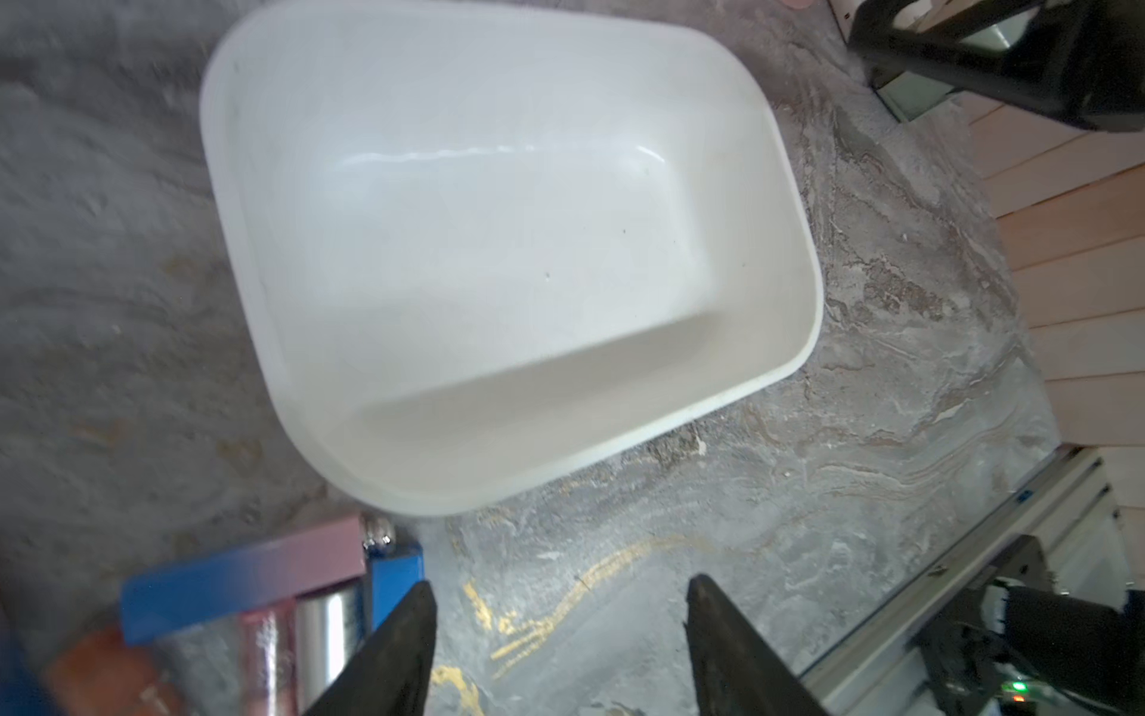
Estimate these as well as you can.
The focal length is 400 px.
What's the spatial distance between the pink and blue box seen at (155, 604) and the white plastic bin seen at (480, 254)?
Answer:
Between the pink and blue box seen at (155, 604) and the white plastic bin seen at (480, 254), the distance is 6.7 in.
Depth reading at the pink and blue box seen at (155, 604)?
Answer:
The estimated depth of the pink and blue box seen at (155, 604) from the camera is 5.0 in.
